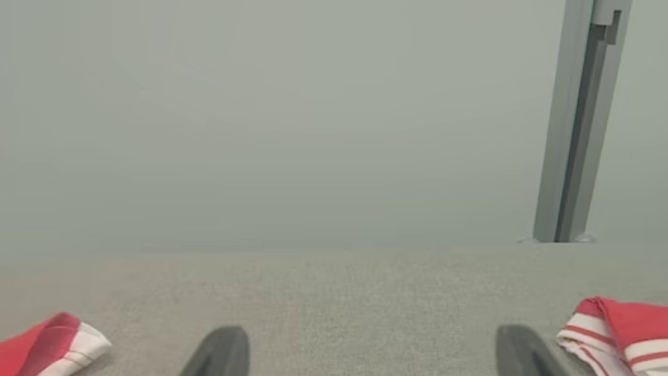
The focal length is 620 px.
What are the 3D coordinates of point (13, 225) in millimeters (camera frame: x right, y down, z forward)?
(-371, 46, 752)

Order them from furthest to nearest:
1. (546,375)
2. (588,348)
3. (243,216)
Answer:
(243,216)
(588,348)
(546,375)

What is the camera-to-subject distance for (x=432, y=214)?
748 mm

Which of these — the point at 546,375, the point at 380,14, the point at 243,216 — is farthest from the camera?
the point at 243,216

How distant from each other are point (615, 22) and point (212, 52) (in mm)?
427

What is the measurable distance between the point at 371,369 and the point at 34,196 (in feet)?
1.878

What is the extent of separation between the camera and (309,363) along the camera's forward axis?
0.305m

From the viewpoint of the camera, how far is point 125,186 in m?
0.735

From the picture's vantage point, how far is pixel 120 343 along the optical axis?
332 millimetres

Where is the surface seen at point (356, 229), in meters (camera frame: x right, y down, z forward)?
(0.027, 0.050, 0.753)

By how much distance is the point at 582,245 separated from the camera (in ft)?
1.461

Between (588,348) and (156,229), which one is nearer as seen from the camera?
(588,348)

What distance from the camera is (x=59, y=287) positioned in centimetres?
41.0

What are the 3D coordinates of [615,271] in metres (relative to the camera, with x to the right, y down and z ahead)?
(0.189, 0.055, 0.402)

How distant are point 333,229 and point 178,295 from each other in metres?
0.379

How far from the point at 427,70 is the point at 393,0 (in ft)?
0.256

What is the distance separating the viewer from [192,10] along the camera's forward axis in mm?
674

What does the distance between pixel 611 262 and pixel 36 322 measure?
14.52 inches

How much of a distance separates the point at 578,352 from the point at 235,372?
24.7 centimetres

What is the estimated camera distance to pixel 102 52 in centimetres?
68.7

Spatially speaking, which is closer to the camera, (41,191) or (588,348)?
(588,348)

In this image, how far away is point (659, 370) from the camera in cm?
25.2
